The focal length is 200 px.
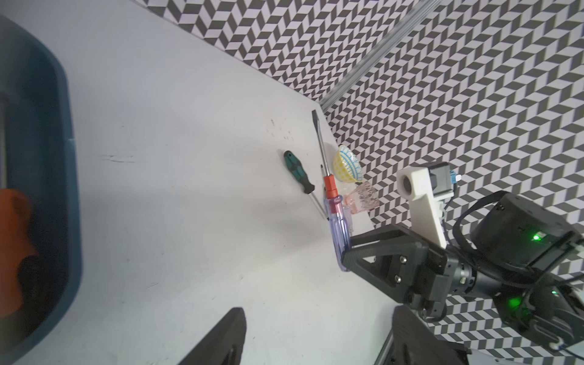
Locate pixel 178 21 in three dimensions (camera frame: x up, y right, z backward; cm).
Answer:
(32.3, -25.8, -40.8)

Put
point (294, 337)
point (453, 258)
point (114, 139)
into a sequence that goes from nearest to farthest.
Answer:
point (453, 258) → point (114, 139) → point (294, 337)

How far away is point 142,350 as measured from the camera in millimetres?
188

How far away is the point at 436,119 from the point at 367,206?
34.8 centimetres

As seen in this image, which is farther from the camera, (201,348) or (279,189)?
(279,189)

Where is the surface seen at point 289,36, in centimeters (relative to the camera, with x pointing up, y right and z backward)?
(39.1, -4.6, -54.3)

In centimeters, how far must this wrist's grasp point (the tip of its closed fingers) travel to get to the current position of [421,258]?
16.5

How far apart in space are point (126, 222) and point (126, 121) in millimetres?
131

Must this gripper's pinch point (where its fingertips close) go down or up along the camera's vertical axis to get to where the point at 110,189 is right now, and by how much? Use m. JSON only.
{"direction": "up", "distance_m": 0.054}

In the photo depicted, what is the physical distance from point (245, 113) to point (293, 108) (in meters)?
0.235

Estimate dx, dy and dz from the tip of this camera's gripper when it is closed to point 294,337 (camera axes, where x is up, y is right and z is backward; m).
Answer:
(-0.154, -0.019, -0.214)

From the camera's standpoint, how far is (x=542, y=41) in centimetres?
49.9

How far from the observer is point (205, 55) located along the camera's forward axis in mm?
440

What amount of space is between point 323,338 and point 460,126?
0.654 m

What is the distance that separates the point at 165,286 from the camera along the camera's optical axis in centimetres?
22.1

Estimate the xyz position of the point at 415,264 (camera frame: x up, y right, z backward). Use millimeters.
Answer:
(-68, 112, -211)

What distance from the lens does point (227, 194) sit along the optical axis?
0.329 metres

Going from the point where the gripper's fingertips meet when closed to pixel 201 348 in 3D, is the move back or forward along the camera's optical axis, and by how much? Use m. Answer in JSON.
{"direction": "back", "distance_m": 0.031}

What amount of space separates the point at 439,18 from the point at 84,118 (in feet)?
2.830

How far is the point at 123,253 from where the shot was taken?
0.680 feet

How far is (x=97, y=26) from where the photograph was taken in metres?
0.292

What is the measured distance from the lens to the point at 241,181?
36.1 cm

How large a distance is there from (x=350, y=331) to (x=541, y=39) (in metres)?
0.791

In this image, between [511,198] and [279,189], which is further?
[279,189]

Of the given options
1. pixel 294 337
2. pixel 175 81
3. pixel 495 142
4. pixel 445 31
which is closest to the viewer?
pixel 294 337

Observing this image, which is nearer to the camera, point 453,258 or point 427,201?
point 453,258

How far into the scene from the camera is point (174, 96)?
0.335m
